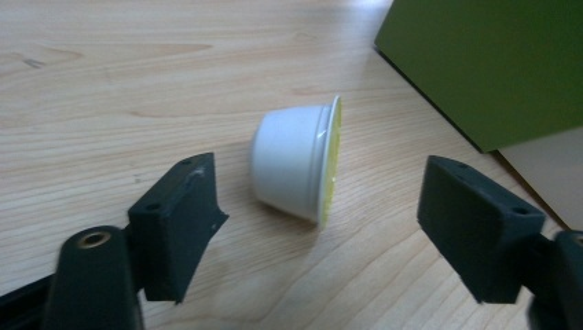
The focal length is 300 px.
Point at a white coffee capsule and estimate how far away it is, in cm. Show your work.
Position in the image: (296, 165)
Edges: (287, 212), (300, 107)
Apparent size = √((300 − 287)² + (212 − 107)²) = 106 px
Actual size ≈ 4.0 cm
Distance = focal length × actual size ÷ apparent size = 300 × 4.0 ÷ 106 = 11.3 cm
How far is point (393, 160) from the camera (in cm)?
16.7
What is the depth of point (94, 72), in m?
0.16
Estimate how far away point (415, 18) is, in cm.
20.3
